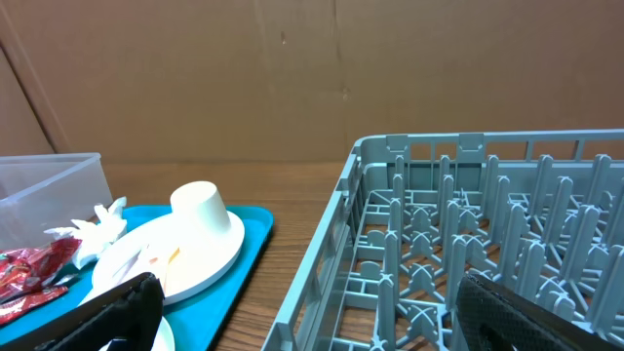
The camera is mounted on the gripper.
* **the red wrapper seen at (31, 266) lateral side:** left
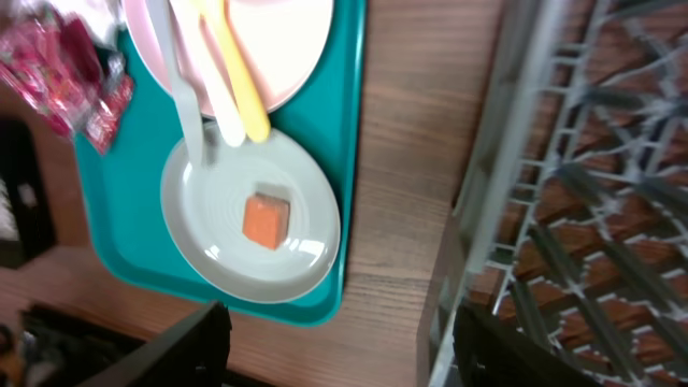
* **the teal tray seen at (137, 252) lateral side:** left
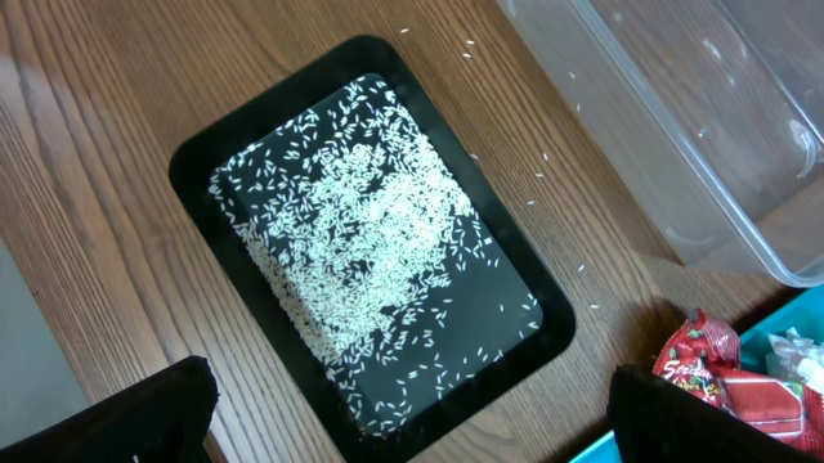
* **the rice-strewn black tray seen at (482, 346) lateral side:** right
